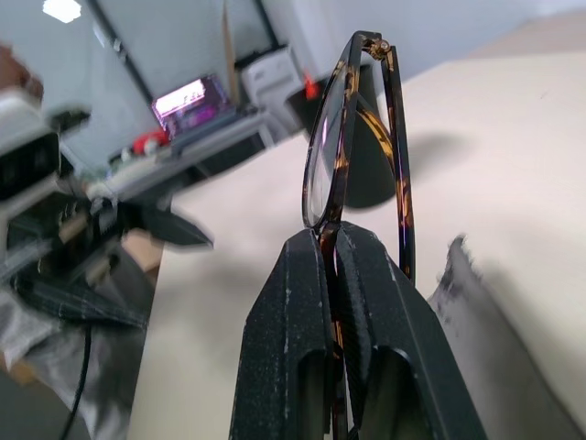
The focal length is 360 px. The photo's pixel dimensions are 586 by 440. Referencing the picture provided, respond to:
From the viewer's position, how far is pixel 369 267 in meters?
0.071

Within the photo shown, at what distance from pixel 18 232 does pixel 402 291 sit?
0.207m

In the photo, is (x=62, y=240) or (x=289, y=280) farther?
(x=62, y=240)

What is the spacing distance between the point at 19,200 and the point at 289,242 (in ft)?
0.608

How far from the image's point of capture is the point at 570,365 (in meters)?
0.142

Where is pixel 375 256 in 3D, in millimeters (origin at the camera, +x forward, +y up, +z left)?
(74, -8, -18)

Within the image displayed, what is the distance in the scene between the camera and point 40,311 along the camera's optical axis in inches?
6.75

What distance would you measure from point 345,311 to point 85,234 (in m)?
0.196

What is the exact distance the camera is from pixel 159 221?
22.2 centimetres

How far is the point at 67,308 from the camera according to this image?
6.47 inches

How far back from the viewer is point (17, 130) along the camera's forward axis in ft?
0.583

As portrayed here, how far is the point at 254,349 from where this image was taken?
2.37 inches

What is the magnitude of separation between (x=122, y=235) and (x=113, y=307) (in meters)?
0.080

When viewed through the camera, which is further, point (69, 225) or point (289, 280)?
point (69, 225)

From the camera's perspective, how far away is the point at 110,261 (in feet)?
0.734

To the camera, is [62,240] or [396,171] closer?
[396,171]

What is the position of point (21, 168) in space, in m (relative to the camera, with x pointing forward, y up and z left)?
(0.186, 0.025, 0.140)

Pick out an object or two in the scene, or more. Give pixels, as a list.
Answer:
- glasses [341, 170]
